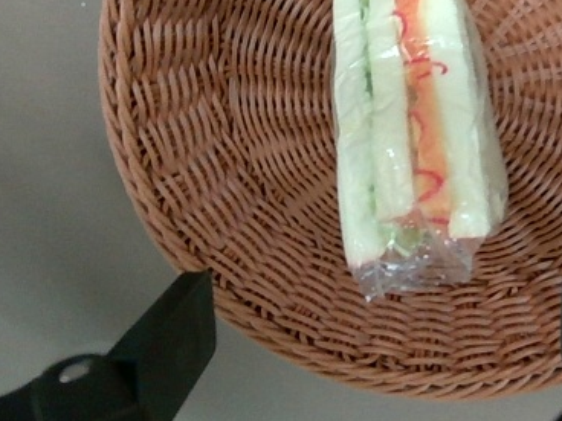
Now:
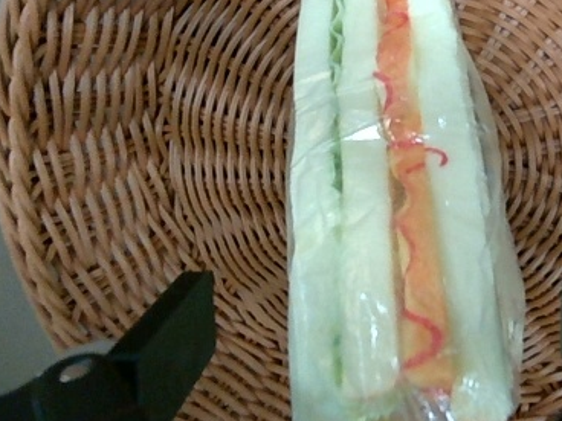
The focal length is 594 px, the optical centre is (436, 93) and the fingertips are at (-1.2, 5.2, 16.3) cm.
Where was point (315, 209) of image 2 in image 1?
[353, 105]
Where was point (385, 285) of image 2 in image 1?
[404, 149]
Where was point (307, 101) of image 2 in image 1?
[344, 33]
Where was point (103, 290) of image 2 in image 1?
[183, 192]
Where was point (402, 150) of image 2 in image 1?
[414, 63]
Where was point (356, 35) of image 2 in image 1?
out of view
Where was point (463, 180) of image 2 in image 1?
[458, 82]
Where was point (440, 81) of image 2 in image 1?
[442, 16]
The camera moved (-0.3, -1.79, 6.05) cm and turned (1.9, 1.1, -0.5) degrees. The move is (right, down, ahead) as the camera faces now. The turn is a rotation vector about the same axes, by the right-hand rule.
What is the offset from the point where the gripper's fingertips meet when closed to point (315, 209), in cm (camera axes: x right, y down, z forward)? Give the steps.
Match in image 1: (353, 105)
Lens distortion: small
Corrected for the turn = (353, 105) rotated by (-1.9, -1.1, 0.5) degrees = (341, 124)
Parallax in y = 124 - 209 = -85 px
Pixels from centre = 124 - 93 = 31 px
Depth = (focal length · move down - pixels from centre · move ahead) / parallax = (594 · (-1.79) - 31 · 6.05) / (-85) = (-1063.26 - 187.55) / (-85) = -1250.81 / (-85) = 14.7 cm
Right of the camera = (x - centre x) · depth / focal length = (315 - 436) · 14.7 / 594 = -3.0 cm
Down from the camera = (y - centre y) · depth / focal length = (209 - 93) · 14.7 / 594 = 2.9 cm
Offset = (right, down, depth) - fingertips = (-3.0, 2.9, 14.7) - (-1.2, 5.2, 16.3) = (-1.8, -2.3, -1.6) cm
Between the fingers? no
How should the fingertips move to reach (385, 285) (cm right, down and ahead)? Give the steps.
Match in image 1: (404, 149)
Lens distortion: small
Corrected for the turn = (404, 149) rotated by (-1.9, -1.1, 0.5) degrees = (392, 169)
Parallax in y = 169 - 285 = -116 px
Pixels from centre = 169 - 93 = 76 px
Depth = (focal length · move down - pixels from centre · move ahead) / parallax = (594 · (-1.79) - 76 · 6.05) / (-116) = (-1063.26 - 459.8) / (-116) = -1523.06 / (-116) = 13.1 cm
Right of the camera = (x - centre x) · depth / focal length = (385 - 436) · 13.1 / 594 = -1.1 cm
Down from the camera = (y - centre y) · depth / focal length = (285 - 93) · 13.1 / 594 = 4.2 cm
Offset = (right, down, depth) - fingertips = (-1.1, 4.2, 13.1) - (-1.2, 5.2, 16.3) = (0.1, -1.0, -3.2) cm
Between the fingers? maybe
